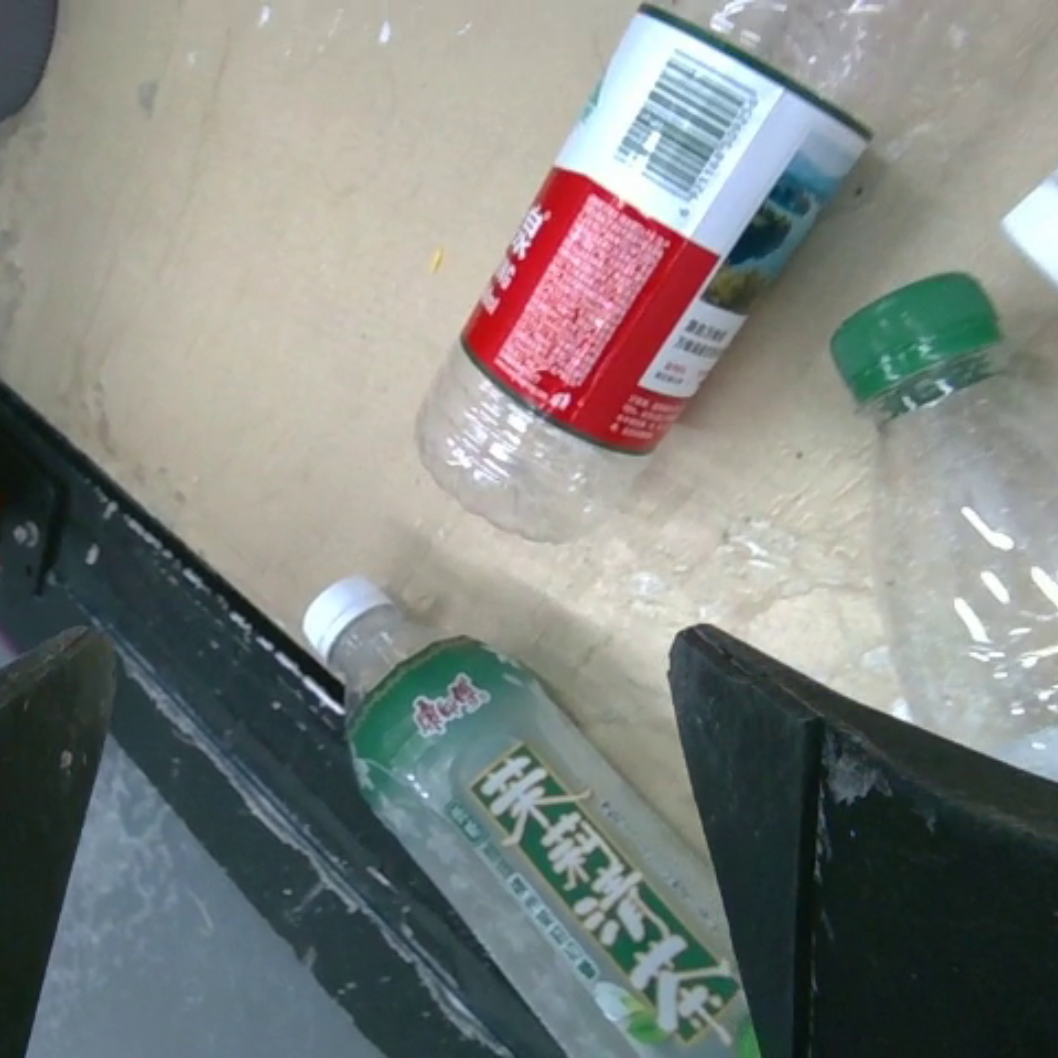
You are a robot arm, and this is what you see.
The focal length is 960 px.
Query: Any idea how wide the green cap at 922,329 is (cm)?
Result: 1.8 centimetres or so.
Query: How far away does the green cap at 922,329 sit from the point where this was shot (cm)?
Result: Estimated at 19.2 centimetres.
